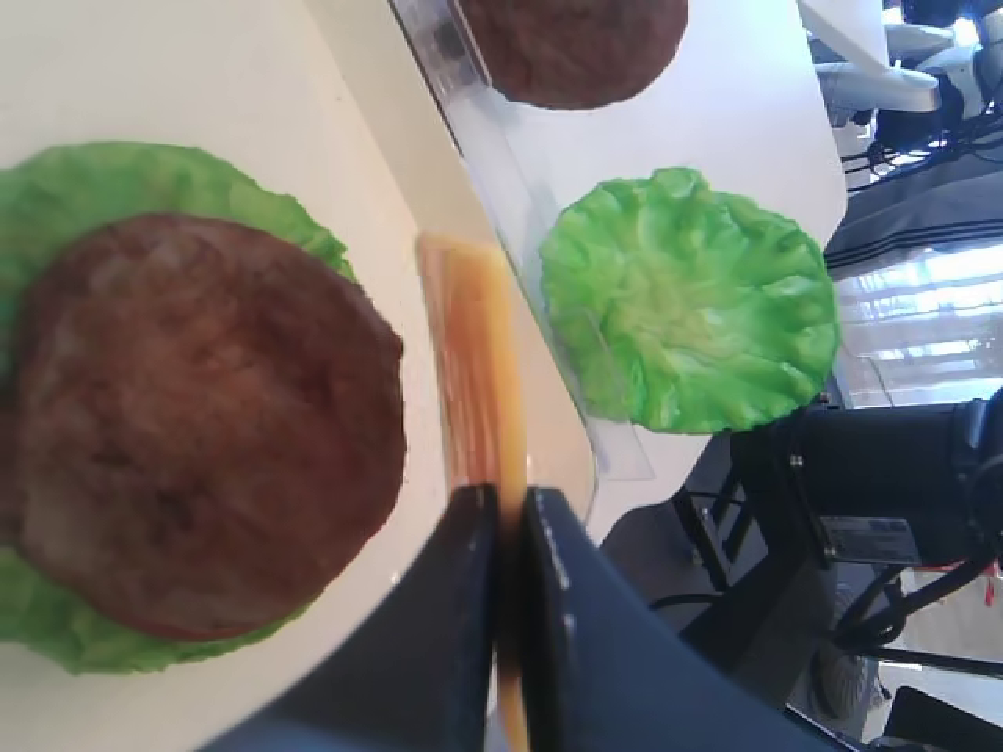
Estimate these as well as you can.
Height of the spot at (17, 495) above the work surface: 3.7 cm
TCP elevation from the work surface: 11.2 cm
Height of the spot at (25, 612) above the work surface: 1.9 cm
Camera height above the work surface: 19.4 cm
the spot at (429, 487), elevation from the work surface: 0.0 cm
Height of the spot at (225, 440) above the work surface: 4.0 cm
